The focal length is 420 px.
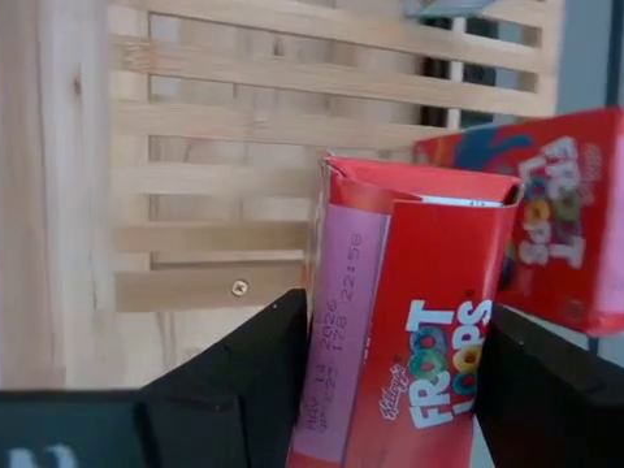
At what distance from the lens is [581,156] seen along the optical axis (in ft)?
0.429

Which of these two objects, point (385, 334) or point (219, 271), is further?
point (219, 271)

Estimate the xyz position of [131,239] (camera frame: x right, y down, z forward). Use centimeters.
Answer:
(-8.4, 0.3, 20.3)

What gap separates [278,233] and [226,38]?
0.099 meters

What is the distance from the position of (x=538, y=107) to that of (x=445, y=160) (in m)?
0.098

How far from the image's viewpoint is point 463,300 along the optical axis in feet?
0.252

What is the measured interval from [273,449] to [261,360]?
0.020 meters

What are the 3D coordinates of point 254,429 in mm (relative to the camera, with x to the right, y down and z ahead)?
(-9, 30, 65)

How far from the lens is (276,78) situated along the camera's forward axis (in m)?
0.212

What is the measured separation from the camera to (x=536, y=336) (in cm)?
7.4

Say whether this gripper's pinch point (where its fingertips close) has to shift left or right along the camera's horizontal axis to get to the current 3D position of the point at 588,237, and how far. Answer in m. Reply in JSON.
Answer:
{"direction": "right", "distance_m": 0.070}

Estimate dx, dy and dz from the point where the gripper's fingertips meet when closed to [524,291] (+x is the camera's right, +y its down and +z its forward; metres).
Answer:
(0.062, 0.002, 0.044)

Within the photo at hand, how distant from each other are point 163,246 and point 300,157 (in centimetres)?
8.1

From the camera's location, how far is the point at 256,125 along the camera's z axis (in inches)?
8.39

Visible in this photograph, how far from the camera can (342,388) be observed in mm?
83

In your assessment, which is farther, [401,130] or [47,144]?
[47,144]

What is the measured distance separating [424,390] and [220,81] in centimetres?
17.5

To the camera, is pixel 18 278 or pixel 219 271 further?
pixel 18 278

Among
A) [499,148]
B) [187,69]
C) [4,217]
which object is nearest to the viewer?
[499,148]

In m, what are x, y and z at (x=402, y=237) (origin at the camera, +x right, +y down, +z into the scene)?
(0.017, 0.001, 0.076)

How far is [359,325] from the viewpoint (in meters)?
0.080

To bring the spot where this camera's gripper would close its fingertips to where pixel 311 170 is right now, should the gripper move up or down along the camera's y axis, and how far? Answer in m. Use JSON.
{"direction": "up", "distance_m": 0.053}

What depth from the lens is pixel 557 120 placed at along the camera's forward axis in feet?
0.461

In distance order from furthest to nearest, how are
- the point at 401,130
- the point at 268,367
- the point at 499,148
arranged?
the point at 401,130 → the point at 499,148 → the point at 268,367

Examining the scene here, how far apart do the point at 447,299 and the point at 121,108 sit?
0.583 ft

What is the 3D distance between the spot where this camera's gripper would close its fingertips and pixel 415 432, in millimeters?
33

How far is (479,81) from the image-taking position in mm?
243
